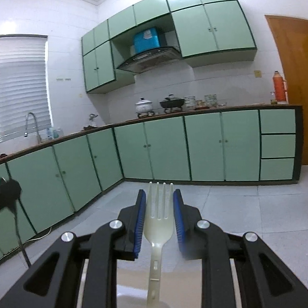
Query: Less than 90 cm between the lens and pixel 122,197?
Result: Nope.
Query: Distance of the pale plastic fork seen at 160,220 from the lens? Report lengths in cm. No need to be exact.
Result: 11
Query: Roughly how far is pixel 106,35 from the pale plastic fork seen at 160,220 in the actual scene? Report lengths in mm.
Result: 2406
